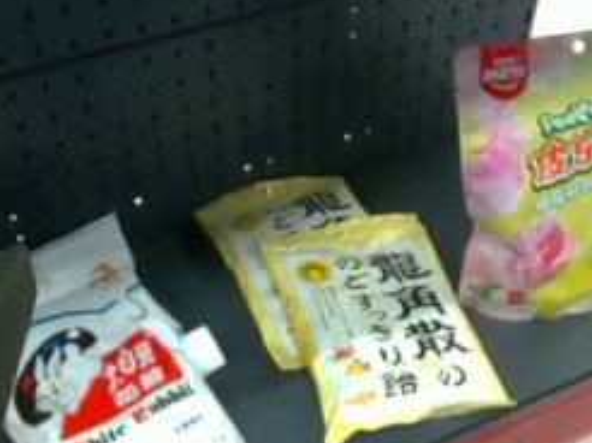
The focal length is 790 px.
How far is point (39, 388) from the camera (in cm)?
49.2
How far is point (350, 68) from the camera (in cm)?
64.8
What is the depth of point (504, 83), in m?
0.502
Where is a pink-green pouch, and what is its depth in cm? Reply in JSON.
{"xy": [573, 169], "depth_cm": 52.9}
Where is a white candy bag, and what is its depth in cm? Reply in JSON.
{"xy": [119, 408], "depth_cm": 49.3}
